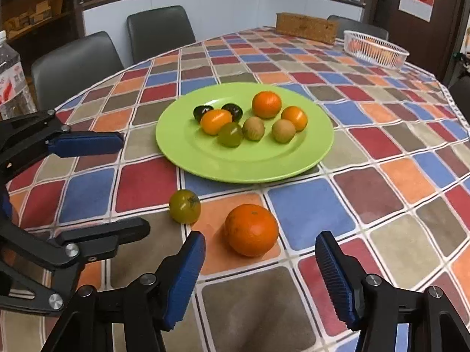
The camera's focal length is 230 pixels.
**Looking at this photo, is the white basket seen at <367, 47> or the green tomato seen at <231, 133> farther from where the picture was taken?**
the white basket

**what's the real distance the green plate seen at <264, 161> to the white basket seen at <367, 47>
Roughly is fine.**
69cm

**need width of the orange seen at <251, 231>
Roughly is fine.**
4cm

**For this photo, is the wicker box seen at <290, 24> or the orange seen at <251, 231> closer to the camera?**
the orange

